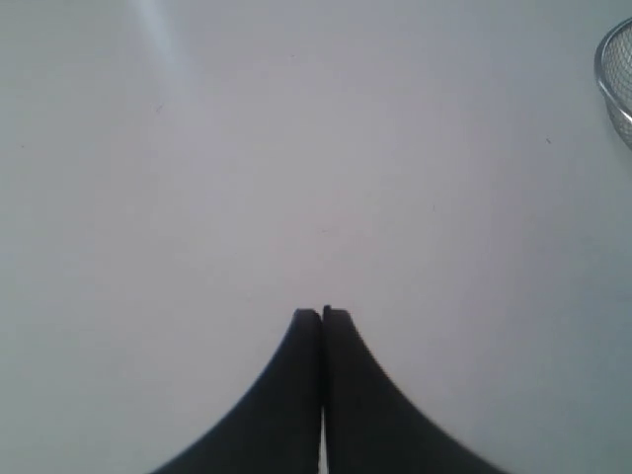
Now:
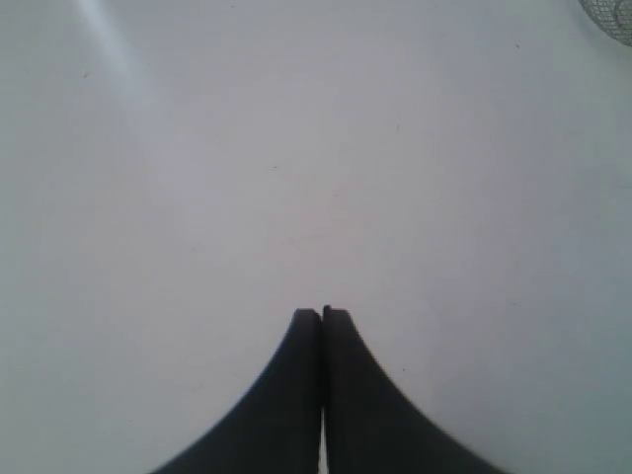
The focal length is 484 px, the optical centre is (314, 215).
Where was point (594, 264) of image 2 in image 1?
[588, 367]
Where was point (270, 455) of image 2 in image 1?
on the gripper
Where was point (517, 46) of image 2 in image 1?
[549, 144]
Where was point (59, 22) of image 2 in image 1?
[136, 53]
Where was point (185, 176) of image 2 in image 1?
[246, 230]
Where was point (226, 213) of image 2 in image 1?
[280, 272]
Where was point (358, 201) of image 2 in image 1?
[394, 278]
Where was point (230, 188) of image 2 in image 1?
[285, 248]
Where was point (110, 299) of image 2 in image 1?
[180, 338]
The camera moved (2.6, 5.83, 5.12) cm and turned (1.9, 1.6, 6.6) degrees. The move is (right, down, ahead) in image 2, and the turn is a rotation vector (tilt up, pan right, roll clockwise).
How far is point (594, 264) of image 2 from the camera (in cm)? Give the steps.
Match in image 1: (588, 367)
Lens distortion: small
With the camera's turn undone = (588, 367) rotated by (-1.9, -1.6, -6.6) degrees = (589, 351)
Disparity in y = 351 − 264 = 87 px
Pixels from centre = 351 − 215 = 136 px
Depth = (focal length × move down − pixels from centre × move ahead) / disparity = (484 × 5.83 − 136 × 5.12) / 87 = (2821.72 − 696.32) / 87 = 2125.4 / 87 = 24.4 cm
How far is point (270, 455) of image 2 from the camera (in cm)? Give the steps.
Match in image 1: it moves with the camera, so can't triangulate
Estimated depth ≈ 6.2 cm
